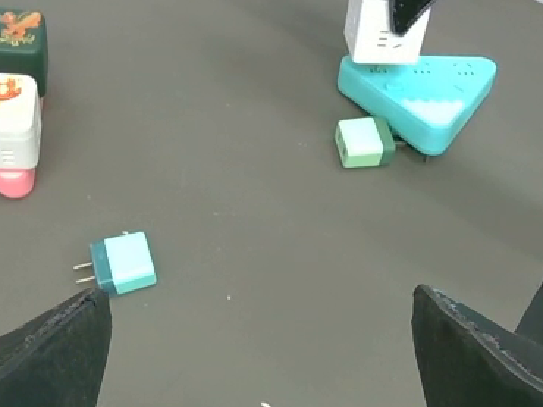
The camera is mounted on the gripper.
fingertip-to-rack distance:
can't see any rack
